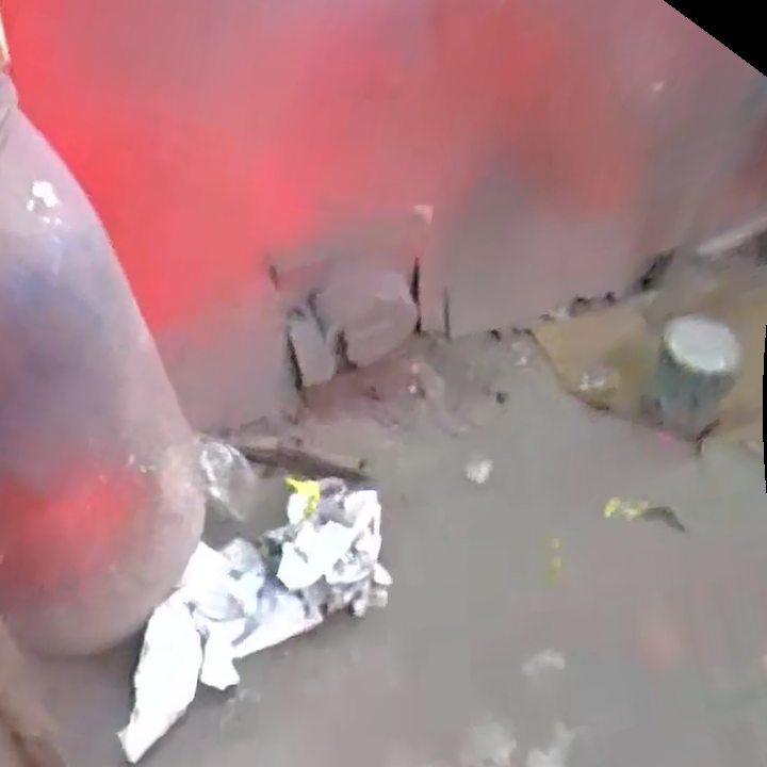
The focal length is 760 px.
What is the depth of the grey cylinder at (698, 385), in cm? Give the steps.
Opposite edges: (712, 319), (677, 435)
Real span ≈ 24.9 cm
Span in pixels = √((712 − 677)² + (435 − 319)²) = 121 px
Depth = focal length × real span / span in pixels = 760 × 24.9 / 121 = 156.4 cm
